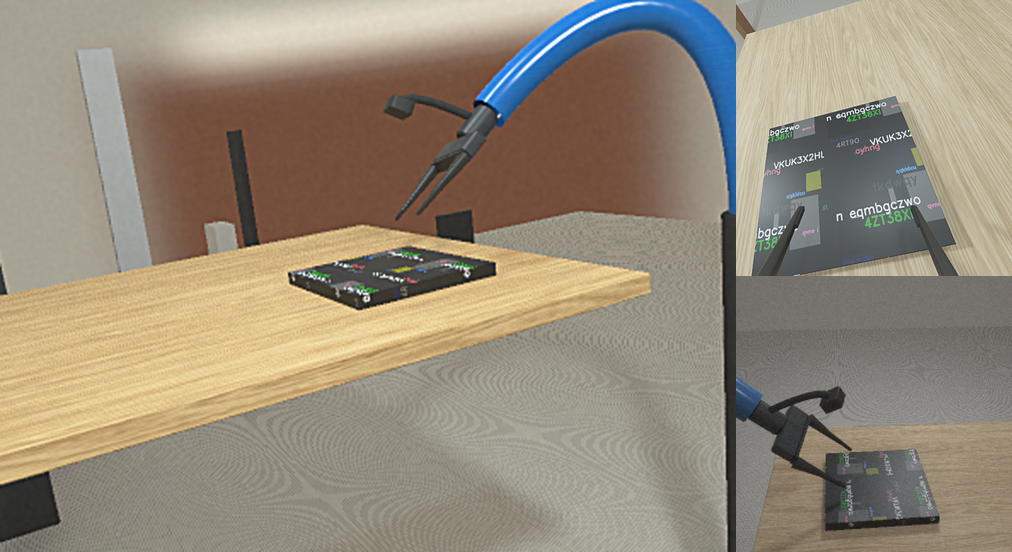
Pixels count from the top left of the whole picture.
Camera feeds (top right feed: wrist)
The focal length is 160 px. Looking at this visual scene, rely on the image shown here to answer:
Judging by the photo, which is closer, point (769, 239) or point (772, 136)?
point (769, 239)

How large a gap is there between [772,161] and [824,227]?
14.2 centimetres

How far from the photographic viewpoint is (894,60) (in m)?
0.371

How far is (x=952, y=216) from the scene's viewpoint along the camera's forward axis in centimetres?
21.7

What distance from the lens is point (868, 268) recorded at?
195 millimetres

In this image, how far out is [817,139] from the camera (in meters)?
0.265

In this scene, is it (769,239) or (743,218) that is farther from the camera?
(743,218)

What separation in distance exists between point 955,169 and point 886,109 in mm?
141

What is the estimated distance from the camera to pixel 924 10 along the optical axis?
45.7 centimetres

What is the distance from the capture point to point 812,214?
21.0 centimetres

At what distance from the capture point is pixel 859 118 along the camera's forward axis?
278mm

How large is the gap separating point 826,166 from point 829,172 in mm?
12

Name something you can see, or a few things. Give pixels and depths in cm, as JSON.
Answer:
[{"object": "box", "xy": [846, 190], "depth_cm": 22.1}]

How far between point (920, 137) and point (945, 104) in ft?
0.274

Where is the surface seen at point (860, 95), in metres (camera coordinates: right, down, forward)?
(-0.029, -0.089, 0.331)

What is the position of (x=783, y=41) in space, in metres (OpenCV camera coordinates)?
(-0.284, -0.303, 0.470)

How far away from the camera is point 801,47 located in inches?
17.37
